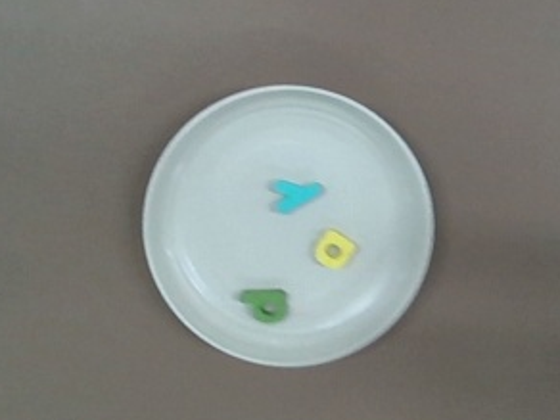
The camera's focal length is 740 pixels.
quick q: the surface at (233, 275) under 230 mm from the cam?
Answer:
no
The surface at (146, 363) closer than 300 mm to the lens?
Answer:
no
For the log: distance between the surface at (31, 54) and the surface at (29, 294) in millimetres? Answer in a sentence.
Answer:
Taking depth into account, the surface at (31, 54) and the surface at (29, 294) are 172 mm apart.
How far back from the lens is the surface at (198, 357) in millimetres? Answer in a sentence.
Answer:
The depth of the surface at (198, 357) is 564 mm.
